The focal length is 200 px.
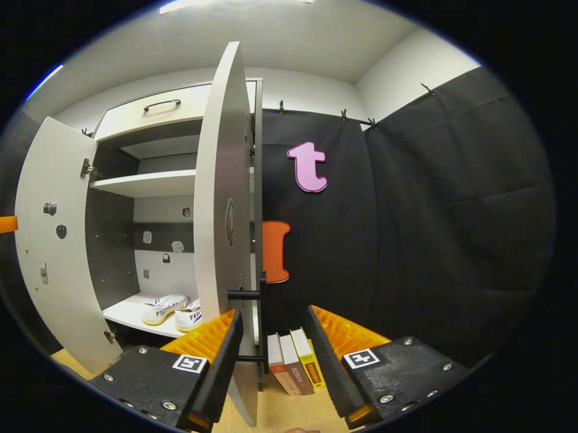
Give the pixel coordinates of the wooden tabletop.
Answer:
(297, 408)

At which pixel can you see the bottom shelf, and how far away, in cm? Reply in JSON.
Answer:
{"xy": [131, 312], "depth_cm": 37.3}

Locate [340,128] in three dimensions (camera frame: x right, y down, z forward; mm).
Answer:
(312, -578, 984)

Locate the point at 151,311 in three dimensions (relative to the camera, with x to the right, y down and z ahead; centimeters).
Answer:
(-37.5, 30.3, 37.1)

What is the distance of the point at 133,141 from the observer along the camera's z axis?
0.408m

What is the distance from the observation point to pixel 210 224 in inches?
4.91

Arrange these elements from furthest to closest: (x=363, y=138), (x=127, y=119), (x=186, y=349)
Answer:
(x=363, y=138)
(x=127, y=119)
(x=186, y=349)

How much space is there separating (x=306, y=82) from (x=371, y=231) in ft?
6.195

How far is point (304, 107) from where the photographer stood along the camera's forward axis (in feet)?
5.042

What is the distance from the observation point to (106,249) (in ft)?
1.323

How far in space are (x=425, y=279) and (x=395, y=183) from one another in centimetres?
55.3

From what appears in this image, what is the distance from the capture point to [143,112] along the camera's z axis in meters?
0.352

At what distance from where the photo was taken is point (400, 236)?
0.823 metres

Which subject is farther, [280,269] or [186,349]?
[280,269]

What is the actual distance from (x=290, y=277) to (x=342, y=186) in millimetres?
544

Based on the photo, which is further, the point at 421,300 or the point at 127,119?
the point at 421,300

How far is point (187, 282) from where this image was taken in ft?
1.960

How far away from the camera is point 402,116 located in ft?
2.614

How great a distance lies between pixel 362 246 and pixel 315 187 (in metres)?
0.388
